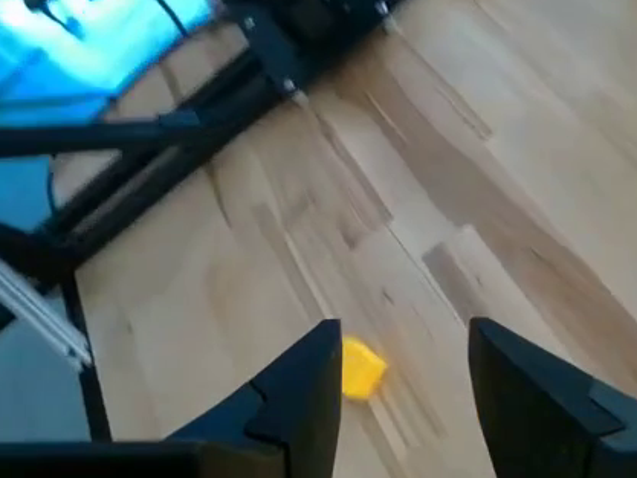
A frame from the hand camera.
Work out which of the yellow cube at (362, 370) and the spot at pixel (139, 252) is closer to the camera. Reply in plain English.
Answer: Weighing the yellow cube at (362, 370) against the spot at pixel (139, 252) for camera distance, the nearer is the yellow cube at (362, 370).
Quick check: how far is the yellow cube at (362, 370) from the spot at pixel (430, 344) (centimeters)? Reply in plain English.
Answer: Taking depth into account, the yellow cube at (362, 370) and the spot at pixel (430, 344) are 5.1 centimeters apart.
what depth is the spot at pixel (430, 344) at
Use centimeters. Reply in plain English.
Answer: In camera coordinates, the spot at pixel (430, 344) has a depth of 34.1 centimeters.
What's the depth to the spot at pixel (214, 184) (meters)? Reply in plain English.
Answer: Seen from the camera, the spot at pixel (214, 184) lies at a depth of 0.500 meters.
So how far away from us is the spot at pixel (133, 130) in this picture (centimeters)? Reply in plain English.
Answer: The estimated depth of the spot at pixel (133, 130) from the camera is 45.9 centimeters.
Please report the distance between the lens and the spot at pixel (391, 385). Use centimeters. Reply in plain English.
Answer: The spot at pixel (391, 385) appears at a camera distance of 34.4 centimeters.
